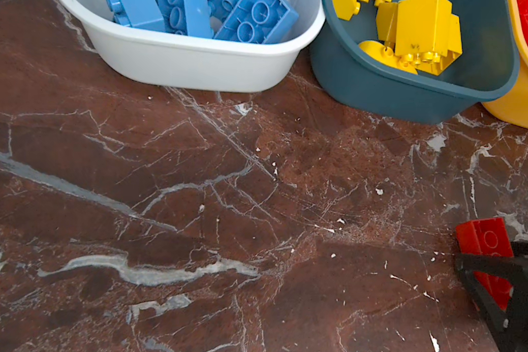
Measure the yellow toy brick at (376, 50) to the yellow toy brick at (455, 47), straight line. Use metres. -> Straight line: 0.072 metres.
